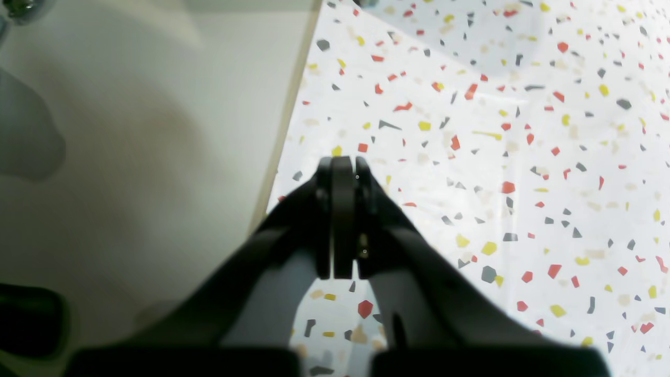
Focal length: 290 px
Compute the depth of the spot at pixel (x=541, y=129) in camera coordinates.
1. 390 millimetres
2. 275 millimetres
2. 275 millimetres
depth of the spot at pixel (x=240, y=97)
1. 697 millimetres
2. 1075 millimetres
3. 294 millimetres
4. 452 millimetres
3. 294 millimetres
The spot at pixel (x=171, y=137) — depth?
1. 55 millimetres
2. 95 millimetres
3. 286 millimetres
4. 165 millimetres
3. 286 millimetres
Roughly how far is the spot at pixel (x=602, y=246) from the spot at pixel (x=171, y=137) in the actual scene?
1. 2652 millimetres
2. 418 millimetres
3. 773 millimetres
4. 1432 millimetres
2. 418 millimetres
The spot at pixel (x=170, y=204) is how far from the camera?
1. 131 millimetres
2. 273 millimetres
2. 273 millimetres
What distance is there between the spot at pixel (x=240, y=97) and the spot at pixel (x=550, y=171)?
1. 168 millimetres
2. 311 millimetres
2. 311 millimetres
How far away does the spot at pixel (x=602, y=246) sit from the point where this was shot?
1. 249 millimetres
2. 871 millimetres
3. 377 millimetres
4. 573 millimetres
1. 249 millimetres
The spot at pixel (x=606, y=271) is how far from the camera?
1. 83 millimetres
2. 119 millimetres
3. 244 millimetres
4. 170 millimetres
3. 244 millimetres
